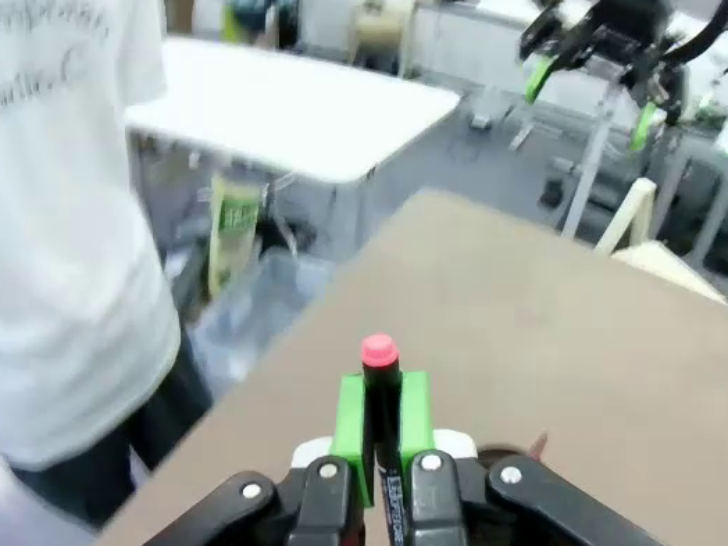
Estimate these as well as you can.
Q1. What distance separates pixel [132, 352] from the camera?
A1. Estimated at 0.588 metres.

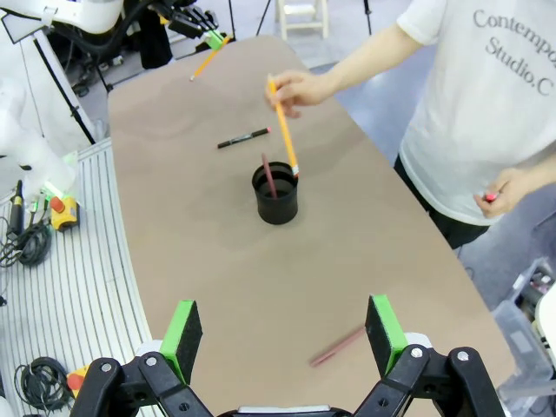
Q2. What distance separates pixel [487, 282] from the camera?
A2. Estimated at 1.426 metres.

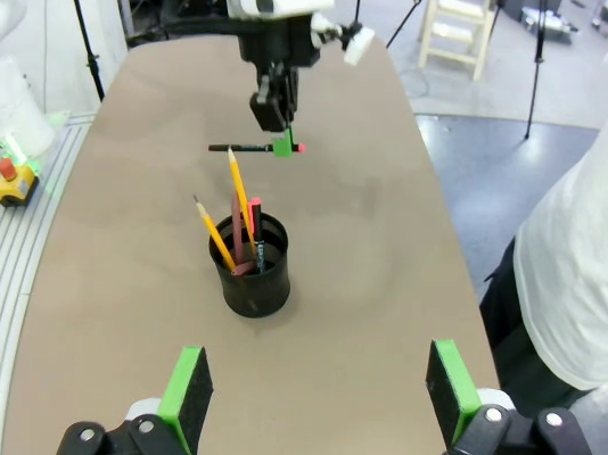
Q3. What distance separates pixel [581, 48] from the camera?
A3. Estimated at 3.185 metres.

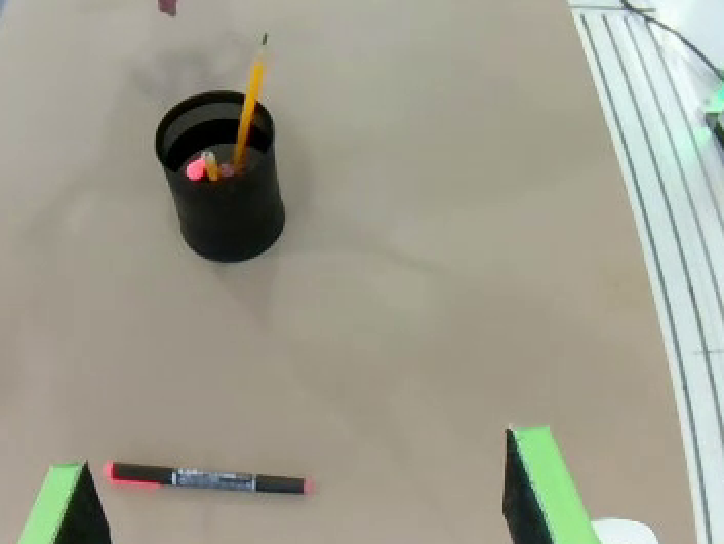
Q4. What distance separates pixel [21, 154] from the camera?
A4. Estimated at 0.608 metres.

